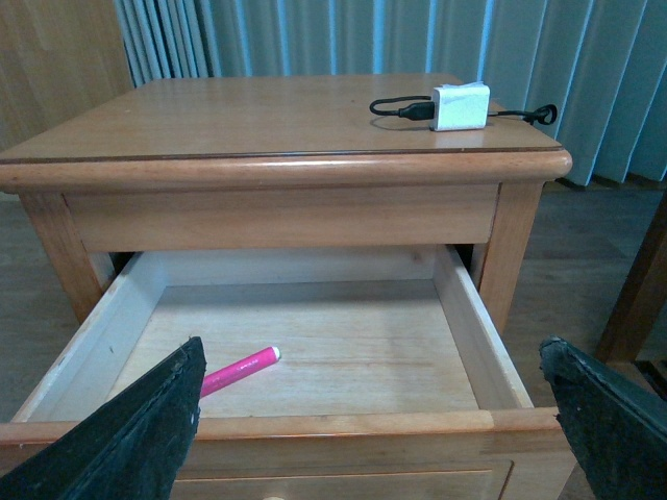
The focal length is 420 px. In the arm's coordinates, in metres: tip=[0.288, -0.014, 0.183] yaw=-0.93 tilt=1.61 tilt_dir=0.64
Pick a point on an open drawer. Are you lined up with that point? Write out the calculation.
Open drawer: pixel (314, 425)
Going straight down, the gripper lands: below the picture
Offset right in the picture ≈ -0.023 m
Offset up in the picture ≈ 0.081 m
Picture right, in the arm's axes = (cos(yaw), sin(yaw)) = (cos(-0.93), sin(-0.93)) = (0.598, -0.802)
Picture up, in the arm's axes = (-sin(yaw), cos(yaw)) = (0.802, 0.598)
Move = offset right × picture right + offset up × picture up = -0.023 × (0.598, -0.802) + 0.081 × (0.802, 0.598) = (0.051, 0.067) m
Goal = tip + move = (0.288, -0.014) + (0.051, 0.067) = (0.339, 0.053) m
Distance to move = √(0.051² + 0.067²) = 0.084 m
Lined up (within 0.02 m)? 0.084 ≥ 0.02, so no
